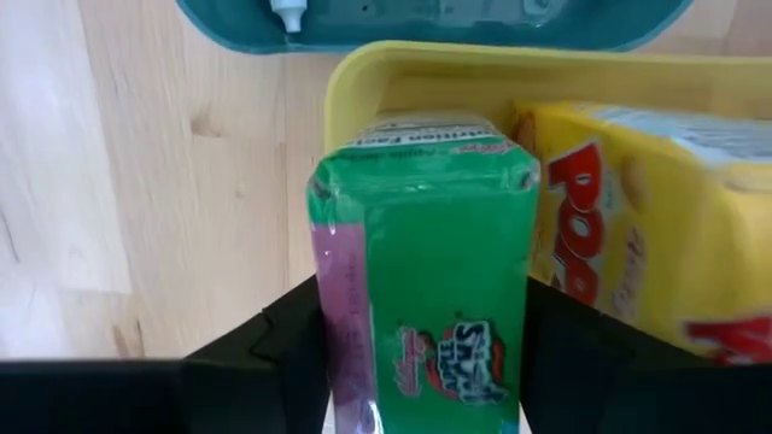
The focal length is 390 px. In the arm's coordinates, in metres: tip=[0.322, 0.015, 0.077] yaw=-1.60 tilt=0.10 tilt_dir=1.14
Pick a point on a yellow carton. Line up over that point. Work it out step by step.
Yellow carton: at (651, 205)
Where the gripper would land: (421, 281)
Gap right in the picture ≈ 0.040 m
Gap up in the picture ≈ 0.031 m
Picture right, in the arm's axes = (cos(yaw), sin(yaw)) = (cos(-1.60), sin(-1.60)) = (-0.029, -1.000)
Picture up, in the arm's axes = (-sin(yaw), cos(yaw)) = (1.000, -0.029)
Move = gap right * picture right + gap up * picture up = 0.040 * (-0.029, -1.000) + 0.031 * (1.000, -0.029) = (0.030, -0.041) m
Goal = tip + move = (0.322, 0.015) + (0.030, -0.041) = (0.352, -0.026) m
Length of the move = sqrt(0.030^2 + (-0.041)^2) = 0.051 m
Lined up before the move (within 0.02 m)? 0.051 >= 0.02, so no
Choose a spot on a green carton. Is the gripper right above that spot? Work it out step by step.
Green carton: at (422, 277)
Where the gripper would land: (421, 281)
Gap right in the picture ≈ -0.001 m
Gap up in the picture ≈ 0.019 m
Picture right, in the arm's axes = (cos(yaw), sin(yaw)) = (cos(-1.60), sin(-1.60)) = (-0.029, -1.000)
Picture up, in the arm's axes = (-sin(yaw), cos(yaw)) = (1.000, -0.029)
Move = gap right * picture right + gap up * picture up = -0.001 * (-0.029, -1.000) + 0.019 * (1.000, -0.029) = (0.019, 0.000) m
Goal = tip + move = (0.322, 0.015) + (0.019, 0.000) = (0.341, 0.015) m
Length of the move = sqrt(0.019^2 + 0.000^2) = 0.019 m
Lined up (within 0.02 m)? 0.019 < 0.02, so yes
